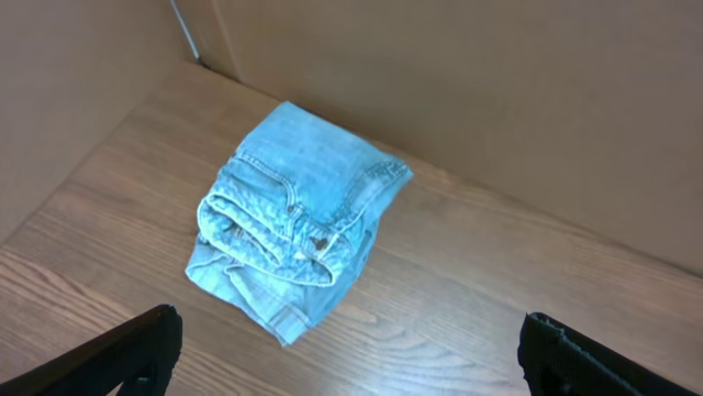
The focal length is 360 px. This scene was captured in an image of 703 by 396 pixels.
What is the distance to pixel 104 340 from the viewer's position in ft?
0.23

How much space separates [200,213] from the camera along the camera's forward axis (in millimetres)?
426

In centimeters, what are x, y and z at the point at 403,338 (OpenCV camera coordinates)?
(6.4, 17.6, 45.0)

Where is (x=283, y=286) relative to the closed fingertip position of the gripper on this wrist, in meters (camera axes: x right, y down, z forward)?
(-0.082, 0.072, 0.337)

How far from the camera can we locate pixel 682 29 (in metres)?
0.27

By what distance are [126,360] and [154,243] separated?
1.491ft

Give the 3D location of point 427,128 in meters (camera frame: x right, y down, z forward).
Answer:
(0.104, -0.099, 0.497)

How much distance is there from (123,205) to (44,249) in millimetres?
104

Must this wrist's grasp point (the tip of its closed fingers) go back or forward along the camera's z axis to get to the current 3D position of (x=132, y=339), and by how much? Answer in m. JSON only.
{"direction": "back", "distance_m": 0.020}

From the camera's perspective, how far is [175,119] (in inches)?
22.15

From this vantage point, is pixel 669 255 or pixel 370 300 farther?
pixel 669 255

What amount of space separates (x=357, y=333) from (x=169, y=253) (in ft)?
0.88

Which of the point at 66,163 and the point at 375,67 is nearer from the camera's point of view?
the point at 375,67

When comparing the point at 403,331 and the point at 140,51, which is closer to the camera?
the point at 403,331

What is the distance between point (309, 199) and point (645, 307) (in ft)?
1.64

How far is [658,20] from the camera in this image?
0.27 metres

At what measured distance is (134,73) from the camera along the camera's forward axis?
1.754 feet

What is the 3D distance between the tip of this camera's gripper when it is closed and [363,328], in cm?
37.9

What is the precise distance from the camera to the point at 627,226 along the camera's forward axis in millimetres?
499

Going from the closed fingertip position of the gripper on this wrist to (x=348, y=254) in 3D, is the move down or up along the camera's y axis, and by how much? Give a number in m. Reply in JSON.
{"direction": "down", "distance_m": 0.034}

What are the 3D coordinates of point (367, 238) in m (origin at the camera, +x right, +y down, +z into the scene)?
(0.019, 0.052, 0.476)

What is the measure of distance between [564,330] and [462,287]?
0.43 metres

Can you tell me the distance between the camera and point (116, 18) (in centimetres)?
47.1

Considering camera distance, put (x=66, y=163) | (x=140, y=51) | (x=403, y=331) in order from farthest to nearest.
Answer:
(x=140, y=51), (x=66, y=163), (x=403, y=331)

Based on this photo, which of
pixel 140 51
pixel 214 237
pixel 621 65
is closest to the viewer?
pixel 621 65

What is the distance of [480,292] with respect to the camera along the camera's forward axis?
48.7 cm

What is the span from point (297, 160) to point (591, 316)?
0.46 meters
